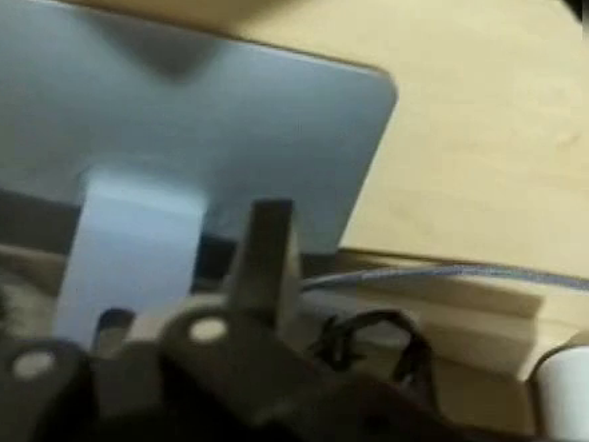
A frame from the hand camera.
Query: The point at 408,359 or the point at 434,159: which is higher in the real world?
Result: the point at 408,359
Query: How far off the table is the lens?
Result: 40 cm
